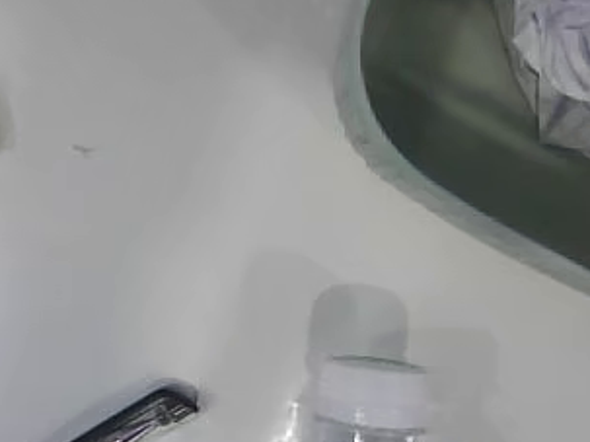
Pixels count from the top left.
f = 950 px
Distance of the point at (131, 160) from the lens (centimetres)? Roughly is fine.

30 centimetres

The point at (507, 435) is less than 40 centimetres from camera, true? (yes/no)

yes

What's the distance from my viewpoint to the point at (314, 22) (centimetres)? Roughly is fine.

31 centimetres

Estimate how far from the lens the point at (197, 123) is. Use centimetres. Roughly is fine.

31 centimetres

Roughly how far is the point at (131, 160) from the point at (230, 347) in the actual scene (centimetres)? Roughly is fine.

7 centimetres

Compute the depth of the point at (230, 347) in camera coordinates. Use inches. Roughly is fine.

12 inches

